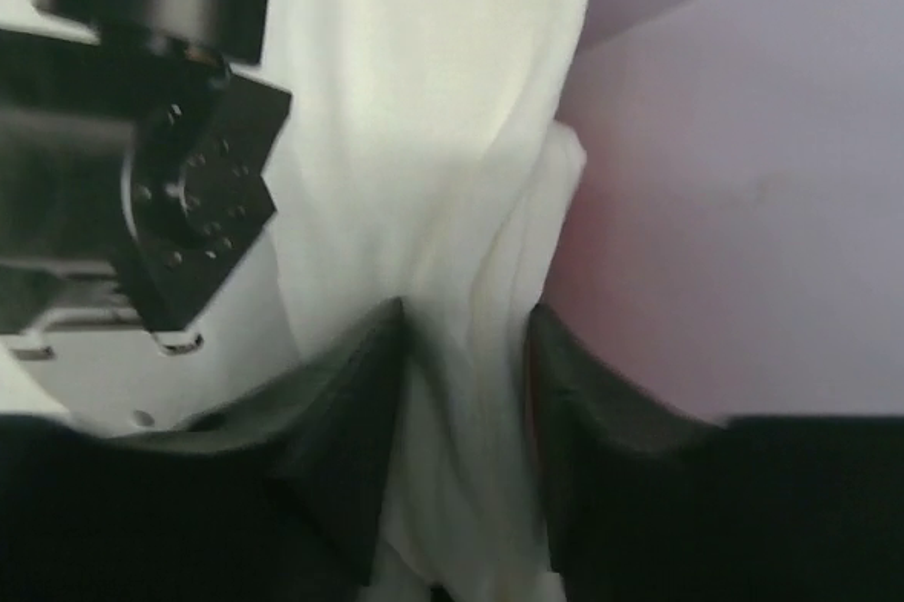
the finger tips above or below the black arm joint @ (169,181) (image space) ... below
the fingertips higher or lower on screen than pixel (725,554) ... higher
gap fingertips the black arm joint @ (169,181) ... 0.07 m
